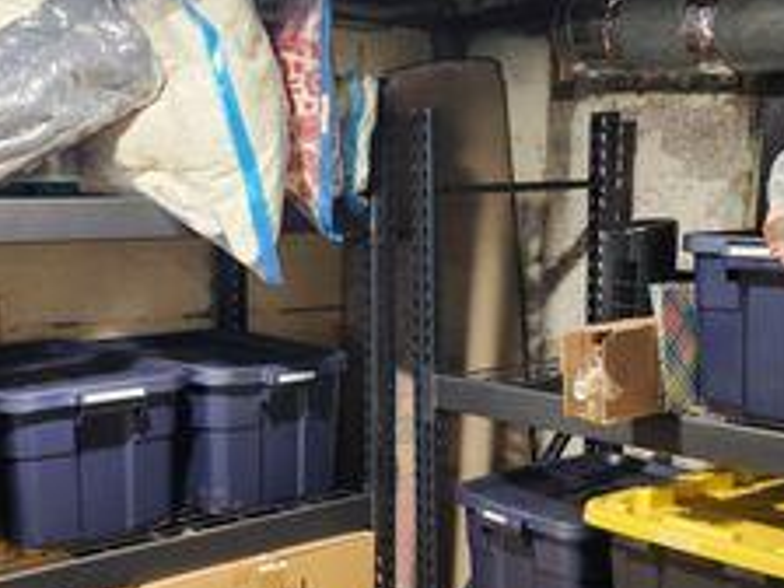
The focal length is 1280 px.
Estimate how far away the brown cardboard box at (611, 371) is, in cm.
213.9
